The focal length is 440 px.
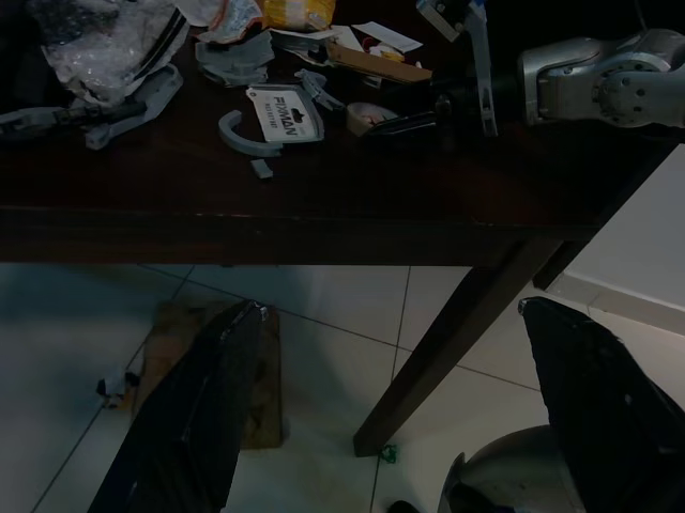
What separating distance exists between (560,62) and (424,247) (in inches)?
6.81

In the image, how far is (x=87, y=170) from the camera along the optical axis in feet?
0.990

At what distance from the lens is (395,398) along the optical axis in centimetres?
69.7

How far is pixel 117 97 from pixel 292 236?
0.548 ft

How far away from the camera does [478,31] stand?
1.169 feet

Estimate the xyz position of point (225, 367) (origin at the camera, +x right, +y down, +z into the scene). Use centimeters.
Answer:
(-2.3, 2.1, 8.2)

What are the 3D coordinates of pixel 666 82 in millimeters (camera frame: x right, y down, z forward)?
(210, -114, 283)

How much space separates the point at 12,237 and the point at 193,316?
2.654 feet

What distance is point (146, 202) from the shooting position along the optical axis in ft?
0.972

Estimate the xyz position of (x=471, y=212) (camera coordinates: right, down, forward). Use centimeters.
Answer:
(10.4, -3.7, 36.1)

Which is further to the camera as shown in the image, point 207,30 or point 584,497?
point 207,30

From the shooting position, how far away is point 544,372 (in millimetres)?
97

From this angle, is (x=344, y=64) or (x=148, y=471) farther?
(x=344, y=64)

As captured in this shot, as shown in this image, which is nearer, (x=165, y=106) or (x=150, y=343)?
(x=165, y=106)

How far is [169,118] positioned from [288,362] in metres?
0.758

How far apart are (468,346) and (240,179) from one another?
1.164 feet

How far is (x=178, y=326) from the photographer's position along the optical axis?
1035 millimetres

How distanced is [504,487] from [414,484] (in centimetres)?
50.6

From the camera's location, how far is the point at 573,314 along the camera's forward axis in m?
0.092

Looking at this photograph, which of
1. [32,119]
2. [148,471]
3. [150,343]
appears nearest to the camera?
[148,471]

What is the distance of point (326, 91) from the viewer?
0.437 metres

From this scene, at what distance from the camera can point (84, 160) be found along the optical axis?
307 millimetres

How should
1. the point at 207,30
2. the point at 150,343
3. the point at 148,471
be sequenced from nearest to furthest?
1. the point at 148,471
2. the point at 207,30
3. the point at 150,343
